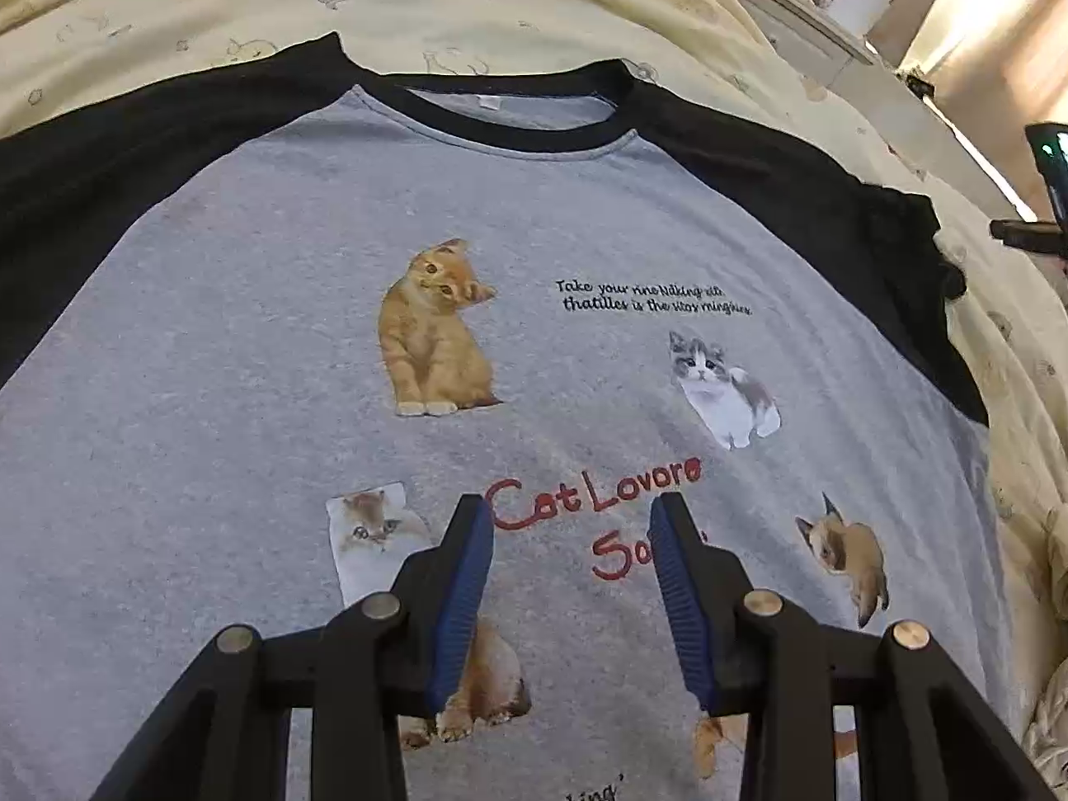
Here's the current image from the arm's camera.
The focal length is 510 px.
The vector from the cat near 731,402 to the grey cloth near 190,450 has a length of 8.4 inches.
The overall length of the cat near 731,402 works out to 2.1 inches.
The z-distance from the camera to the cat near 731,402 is 8.8 inches.
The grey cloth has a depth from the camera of 4.9 inches.
